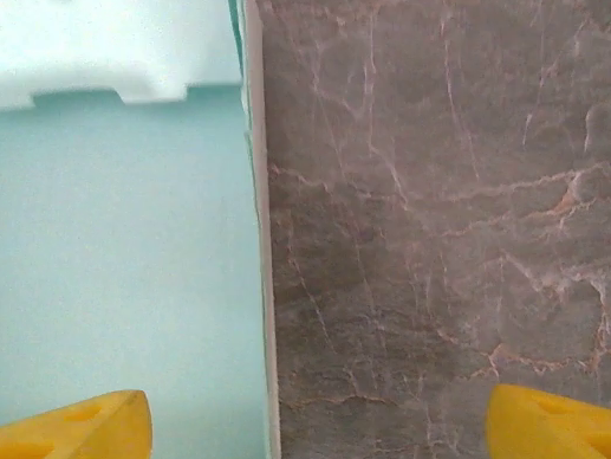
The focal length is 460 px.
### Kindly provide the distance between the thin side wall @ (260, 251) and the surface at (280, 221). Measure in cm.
1.2 cm

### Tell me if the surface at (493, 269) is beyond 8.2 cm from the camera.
yes

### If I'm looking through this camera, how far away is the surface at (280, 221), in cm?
14.4 cm

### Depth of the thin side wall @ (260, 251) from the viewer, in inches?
5.4 in

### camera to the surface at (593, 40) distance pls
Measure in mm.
137 mm

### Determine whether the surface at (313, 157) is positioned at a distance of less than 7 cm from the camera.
no

